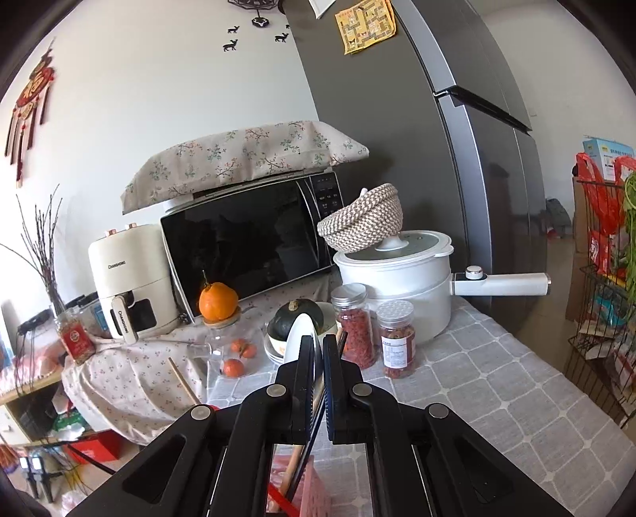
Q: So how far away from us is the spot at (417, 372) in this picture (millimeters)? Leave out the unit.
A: 364
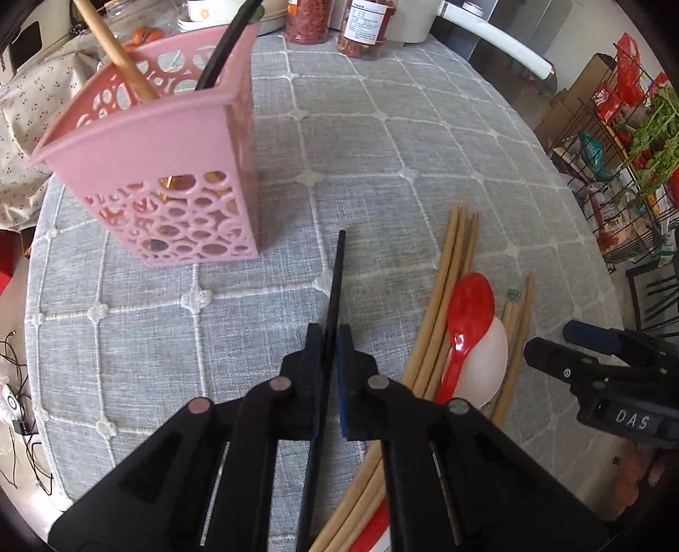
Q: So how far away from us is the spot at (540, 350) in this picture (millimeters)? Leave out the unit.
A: 112
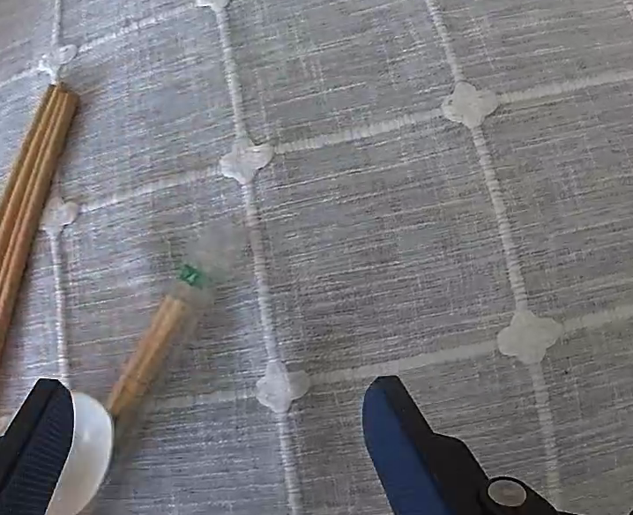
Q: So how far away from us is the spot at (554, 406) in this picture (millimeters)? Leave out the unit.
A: 134
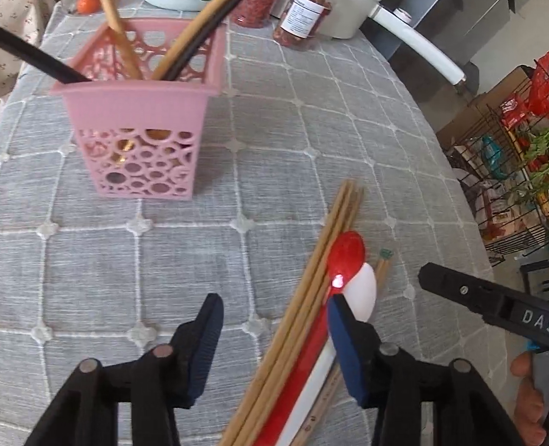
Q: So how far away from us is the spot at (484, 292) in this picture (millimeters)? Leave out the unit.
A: 104
